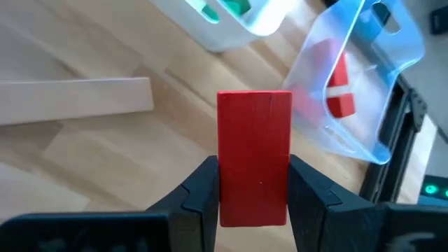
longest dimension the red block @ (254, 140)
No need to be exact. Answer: 6 centimeters
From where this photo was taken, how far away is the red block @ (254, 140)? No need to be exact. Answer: 9 centimeters
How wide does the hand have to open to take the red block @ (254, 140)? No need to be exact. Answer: 3 centimeters
